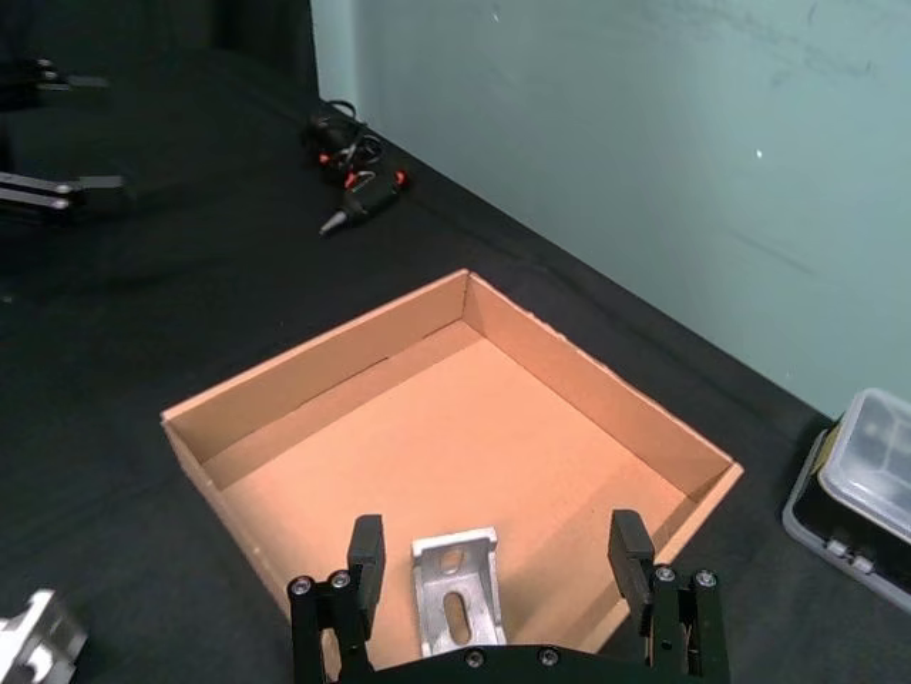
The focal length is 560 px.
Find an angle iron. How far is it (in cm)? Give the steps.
Pixel: (457, 587)
Endpoints: (415, 597), (497, 588)
Size in the image = sqrt((497 - 415)^2 + (597 - 588)^2) = 82 px
Actual size: about 3.5 cm
Distance = focal length * actual size / size in the image = 560 * 3.5 / 82 = 23.9 cm
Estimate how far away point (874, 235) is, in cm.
53.4
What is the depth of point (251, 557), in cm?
23.9
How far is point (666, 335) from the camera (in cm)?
40.7
